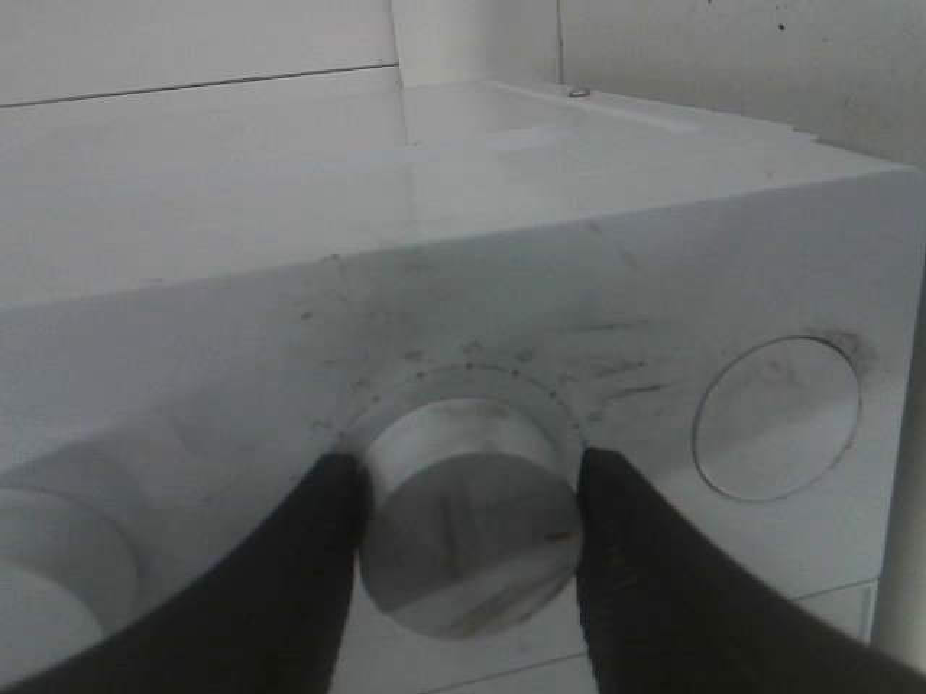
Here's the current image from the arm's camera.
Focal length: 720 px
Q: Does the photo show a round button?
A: yes
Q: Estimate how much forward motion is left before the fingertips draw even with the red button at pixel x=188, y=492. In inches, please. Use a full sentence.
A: I don't see a red button.
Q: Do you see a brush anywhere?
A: no
